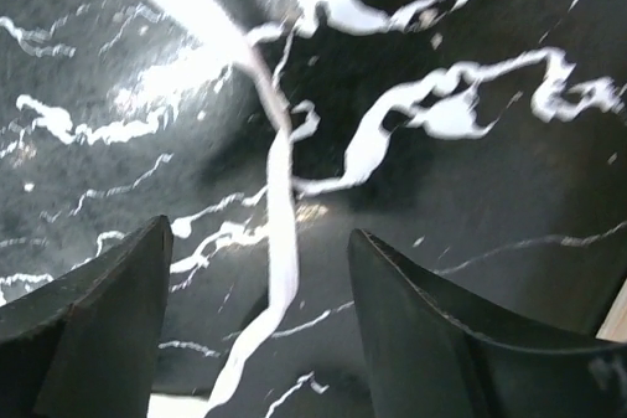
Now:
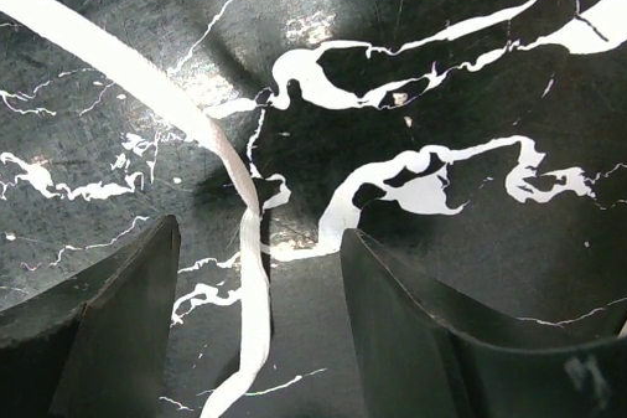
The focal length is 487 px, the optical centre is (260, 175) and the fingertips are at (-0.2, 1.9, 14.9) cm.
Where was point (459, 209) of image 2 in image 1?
[486, 129]
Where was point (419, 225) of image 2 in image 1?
[447, 148]
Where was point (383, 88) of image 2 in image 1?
[413, 5]
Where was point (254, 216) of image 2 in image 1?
[281, 148]
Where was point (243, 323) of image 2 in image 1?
[270, 262]
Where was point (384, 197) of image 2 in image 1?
[413, 121]
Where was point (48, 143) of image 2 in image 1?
[67, 83]
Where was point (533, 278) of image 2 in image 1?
[559, 196]
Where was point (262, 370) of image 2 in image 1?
[289, 308]
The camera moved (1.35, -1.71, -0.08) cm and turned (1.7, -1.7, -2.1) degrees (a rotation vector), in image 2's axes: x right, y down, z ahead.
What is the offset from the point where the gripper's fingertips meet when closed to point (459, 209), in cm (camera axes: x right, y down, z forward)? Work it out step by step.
In image 1: (486, 129)
Lens distortion: small
Corrected for the turn = (486, 129) rotated by (-1.7, 1.7, 2.1) degrees = (505, 152)
Parallax in y = 152 - 209 = -57 px
Pixels from centre = 152 - 175 = -23 px
Depth = (focal length * move down - pixels from centre * move ahead) / parallax = (487 * (-1.71) - (-23) * (-0.08)) / (-57) = (-832.77 - 1.84) / (-57) = -834.61 / (-57) = 14.6 cm
Right of the camera = (x - centre x) * depth / focal length = (459 - 260) * 14.6 / 487 = 6.0 cm
Down from the camera = (y - centre y) * depth / focal length = (209 - 175) * 14.6 / 487 = 1.0 cm
Offset = (right, down, depth) - fingertips = (6.0, 1.0, 14.6) - (-0.2, 1.9, 14.9) = (6.2, -0.9, -0.3) cm
If I closed now, would that point be between the fingertips? no
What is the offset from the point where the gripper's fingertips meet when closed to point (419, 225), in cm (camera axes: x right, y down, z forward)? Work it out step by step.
In image 1: (447, 148)
Lens distortion: small
Corrected for the turn = (447, 148) rotated by (-1.7, 1.7, 2.1) degrees = (464, 169)
Parallax in y = 169 - 225 = -56 px
Pixels from centre = 169 - 175 = -6 px
Depth = (focal length * move down - pixels from centre * move ahead) / parallax = (487 * (-1.71) - (-6) * (-0.08)) / (-56) = (-832.77 - 0.48) / (-56) = -833.25 / (-56) = 14.9 cm
Right of the camera = (x - centre x) * depth / focal length = (419 - 260) * 14.9 / 487 = 4.9 cm
Down from the camera = (y - centre y) * depth / focal length = (225 - 175) * 14.9 / 487 = 1.5 cm
Offset = (right, down, depth) - fingertips = (4.9, 1.5, 14.9) - (-0.2, 1.9, 14.9) = (5.1, -0.4, 0.0) cm
If I closed now, would that point be between the fingertips? no
